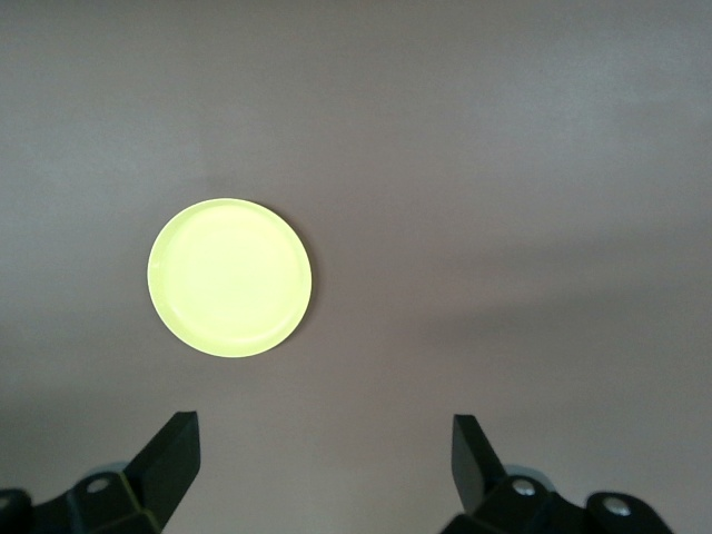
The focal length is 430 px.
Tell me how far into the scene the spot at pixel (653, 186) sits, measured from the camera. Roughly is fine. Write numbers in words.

twenty inches

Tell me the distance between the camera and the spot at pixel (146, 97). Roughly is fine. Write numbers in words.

eighteen inches

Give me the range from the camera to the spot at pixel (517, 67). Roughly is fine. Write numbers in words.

nineteen inches

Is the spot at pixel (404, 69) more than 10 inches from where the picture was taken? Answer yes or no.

yes

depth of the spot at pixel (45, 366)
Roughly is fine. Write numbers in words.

twenty-one inches

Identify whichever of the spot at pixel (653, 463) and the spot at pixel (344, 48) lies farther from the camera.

the spot at pixel (653, 463)

